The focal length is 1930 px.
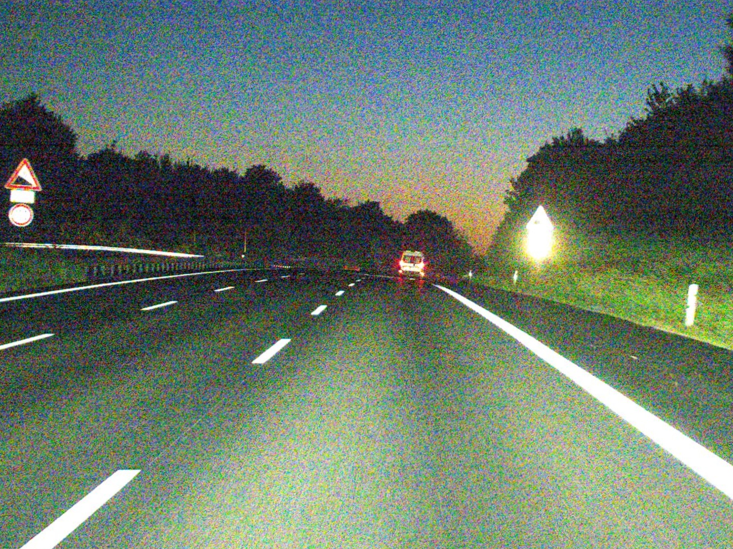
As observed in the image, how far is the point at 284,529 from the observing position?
10276 millimetres

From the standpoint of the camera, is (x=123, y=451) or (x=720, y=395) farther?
(x=720, y=395)

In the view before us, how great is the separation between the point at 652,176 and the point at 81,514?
6068 cm

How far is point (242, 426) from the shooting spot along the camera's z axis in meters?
16.2

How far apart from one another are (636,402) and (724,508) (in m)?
7.42

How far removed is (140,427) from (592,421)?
13.0ft

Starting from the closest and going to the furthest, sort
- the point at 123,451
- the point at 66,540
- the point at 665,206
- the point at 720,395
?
the point at 66,540, the point at 123,451, the point at 720,395, the point at 665,206

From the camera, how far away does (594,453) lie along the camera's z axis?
14.1 metres

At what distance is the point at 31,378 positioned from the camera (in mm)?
21010

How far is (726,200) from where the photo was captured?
181ft

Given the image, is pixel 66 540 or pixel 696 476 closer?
pixel 66 540

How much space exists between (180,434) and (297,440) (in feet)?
3.21

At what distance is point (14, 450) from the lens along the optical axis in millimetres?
13866

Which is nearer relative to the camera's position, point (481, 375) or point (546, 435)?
point (546, 435)

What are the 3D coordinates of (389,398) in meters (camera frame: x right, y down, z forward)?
(0.23, 1.21, 18.84)

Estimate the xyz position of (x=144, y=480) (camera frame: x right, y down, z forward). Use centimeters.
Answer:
(-140, 130, 1224)

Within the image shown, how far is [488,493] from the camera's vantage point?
11820 millimetres

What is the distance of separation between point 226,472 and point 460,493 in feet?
5.87

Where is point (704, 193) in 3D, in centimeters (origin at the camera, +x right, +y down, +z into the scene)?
(1040, -247, 5900)

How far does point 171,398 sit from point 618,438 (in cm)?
526

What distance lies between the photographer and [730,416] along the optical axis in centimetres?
1708

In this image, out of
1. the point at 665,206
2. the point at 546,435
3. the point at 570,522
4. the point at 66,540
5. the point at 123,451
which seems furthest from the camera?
the point at 665,206

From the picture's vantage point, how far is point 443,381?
69.3 ft
